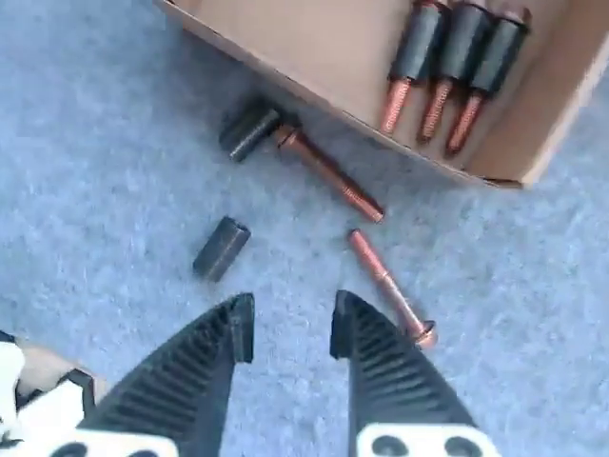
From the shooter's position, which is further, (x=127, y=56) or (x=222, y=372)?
(x=127, y=56)

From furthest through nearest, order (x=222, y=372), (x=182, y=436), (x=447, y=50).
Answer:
(x=447, y=50), (x=222, y=372), (x=182, y=436)

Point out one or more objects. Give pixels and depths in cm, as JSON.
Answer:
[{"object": "cardboard box", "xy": [304, 39], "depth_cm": 23.5}, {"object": "carpet", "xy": [96, 143], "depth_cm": 25.3}]

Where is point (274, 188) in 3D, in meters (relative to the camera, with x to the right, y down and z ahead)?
(-0.014, -0.019, 0.245)

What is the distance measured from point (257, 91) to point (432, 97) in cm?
9.4

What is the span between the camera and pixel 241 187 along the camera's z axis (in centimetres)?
24.7

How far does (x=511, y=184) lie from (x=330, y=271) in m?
0.11

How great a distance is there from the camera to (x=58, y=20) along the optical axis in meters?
0.25

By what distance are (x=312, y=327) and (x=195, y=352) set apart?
0.16 metres

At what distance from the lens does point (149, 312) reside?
10.15 inches

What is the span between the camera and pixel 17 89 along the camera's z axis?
255mm

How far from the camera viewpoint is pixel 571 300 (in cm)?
24.1

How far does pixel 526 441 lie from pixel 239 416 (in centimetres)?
16.9

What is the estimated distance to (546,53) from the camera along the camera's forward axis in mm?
214

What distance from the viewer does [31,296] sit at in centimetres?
26.4

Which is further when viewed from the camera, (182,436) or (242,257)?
(242,257)

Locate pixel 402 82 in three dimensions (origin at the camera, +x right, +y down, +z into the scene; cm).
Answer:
(5.2, -7.2, 22.3)

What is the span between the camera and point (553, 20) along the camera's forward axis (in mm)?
224
